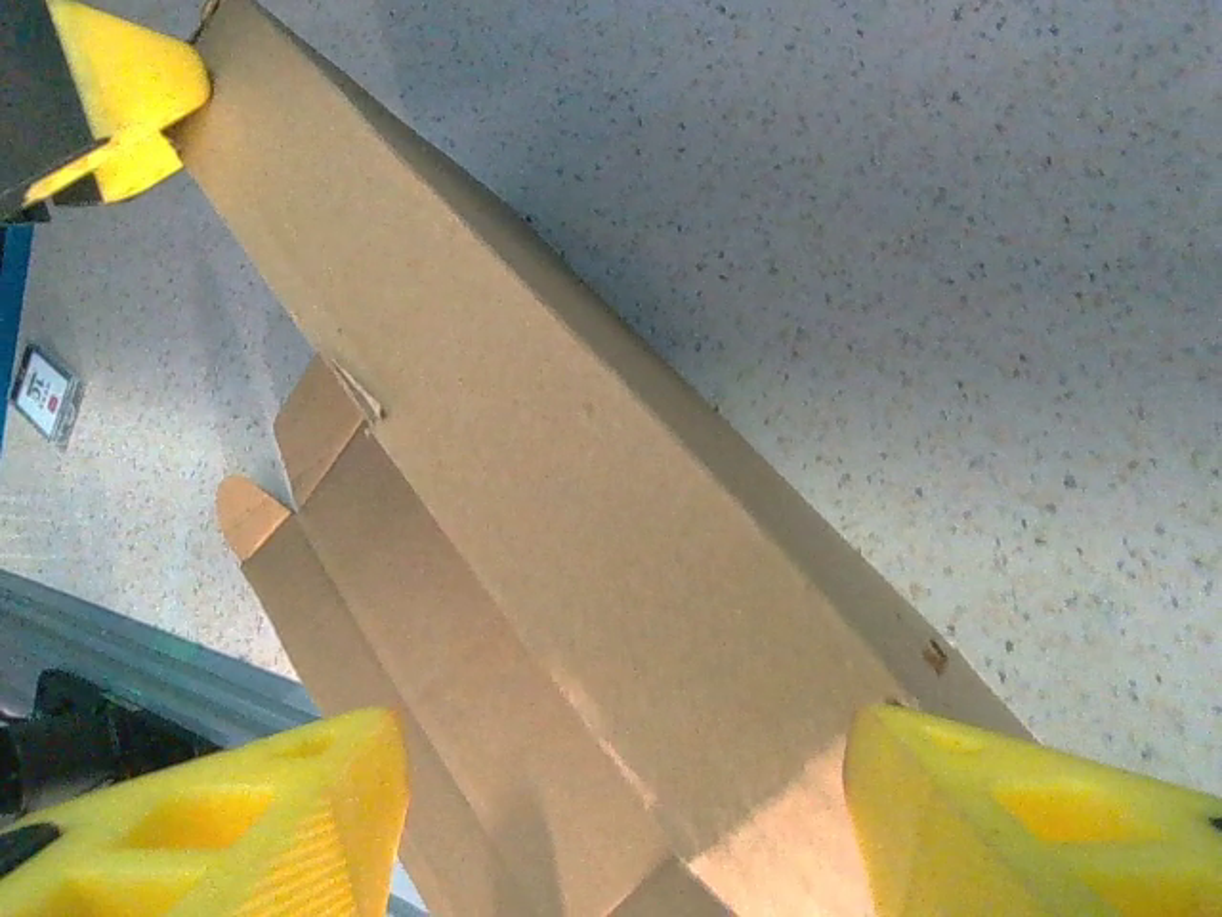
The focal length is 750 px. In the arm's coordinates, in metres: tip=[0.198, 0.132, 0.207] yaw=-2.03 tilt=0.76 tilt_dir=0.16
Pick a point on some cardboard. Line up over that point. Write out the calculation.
Cardboard: at (652, 602)
Spot straight below the gripper: (737, 694)
Error right in the image ~ -0.016 m
Error up in the image ~ 0.016 m
Image right, in the arm's axes = (cos(yaw), sin(yaw)) = (cos(-2.03), sin(-2.03)) = (-0.443, -0.896)
Image up, in the arm's axes = (-sin(yaw), cos(yaw)) = (0.896, -0.443)
Move = error right * image right + error up * image up = -0.016 * (-0.443, -0.896) + 0.016 * (0.896, -0.443) = (0.021, 0.007) m
New position = tip + move = (0.198, 0.132) + (0.021, 0.007) = (0.219, 0.139) m
Length of the move = sqrt(0.021**2 + 0.007**2) = 0.022 m
Lined up already (within 0.02 m)? 0.022 >= 0.02, so no
